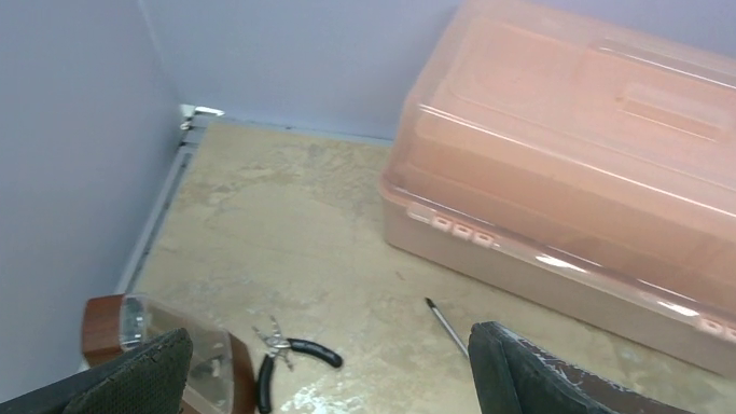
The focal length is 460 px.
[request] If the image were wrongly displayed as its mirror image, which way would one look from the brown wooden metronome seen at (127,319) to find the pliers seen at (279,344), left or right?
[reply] left
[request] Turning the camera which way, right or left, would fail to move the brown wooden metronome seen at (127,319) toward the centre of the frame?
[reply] right
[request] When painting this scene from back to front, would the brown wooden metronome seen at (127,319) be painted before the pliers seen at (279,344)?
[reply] no
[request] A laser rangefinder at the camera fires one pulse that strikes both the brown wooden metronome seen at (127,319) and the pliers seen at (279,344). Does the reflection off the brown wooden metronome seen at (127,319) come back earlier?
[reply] yes
